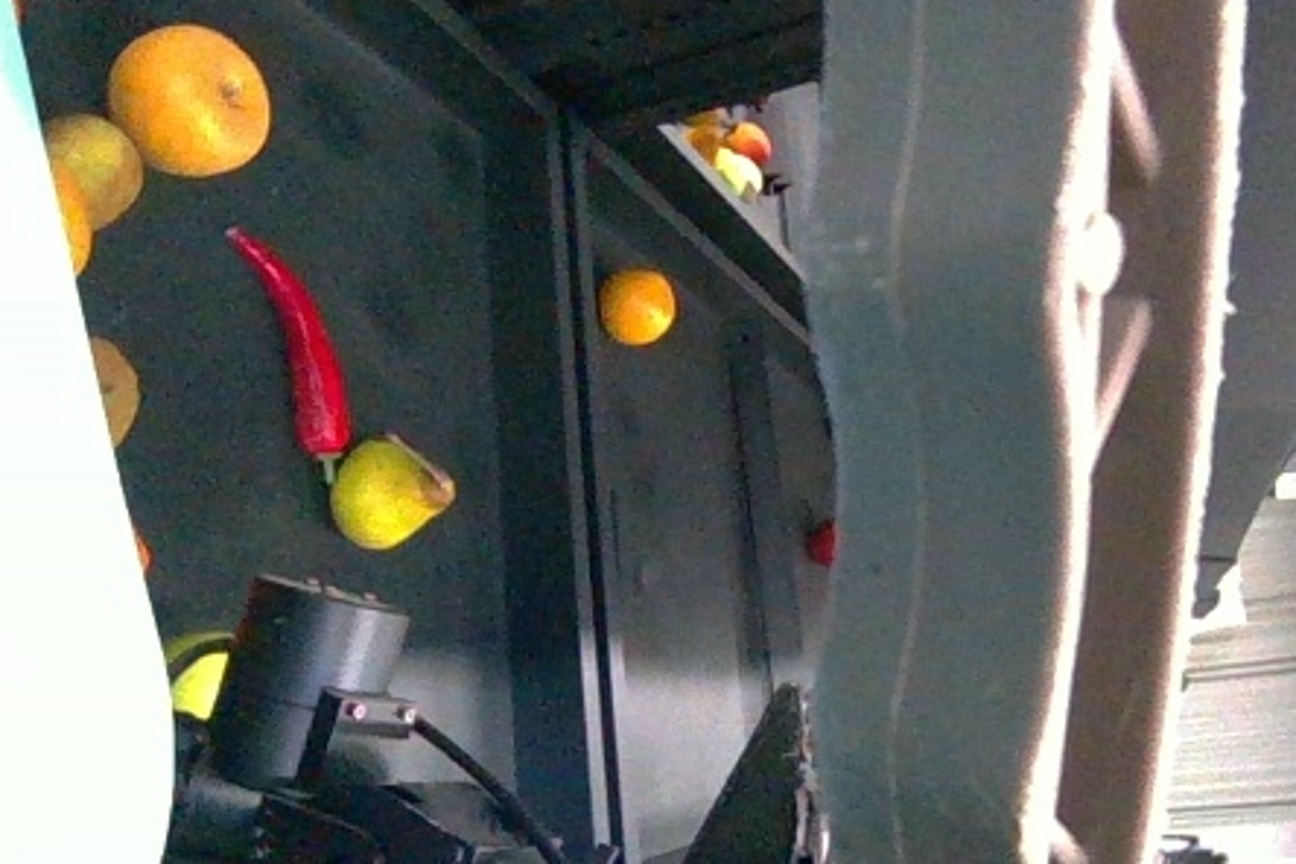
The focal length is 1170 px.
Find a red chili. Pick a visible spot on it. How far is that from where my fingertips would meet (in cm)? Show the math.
Where the fingertips would meet: pixel (862, 726), depth ≈ 10.2 cm
Red chili: pixel (296, 340), depth ≈ 73.2 cm
Ahead = object depth - fingertip depth = 73.2 - 10.2 = 63.0 cm
Right of the fingertips ≈ -30.2 cm
Down from the fingertips ≈ -11.0 cm
Straight-line distance = sqrt(ahead^2 + right^2 + down^2) = sqrt(63.0^2 + (-30.2)^2 + (-11.0)^2) = 70.7 cm
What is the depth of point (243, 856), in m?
0.398
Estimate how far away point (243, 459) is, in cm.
68.8
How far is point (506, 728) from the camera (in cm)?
91.0
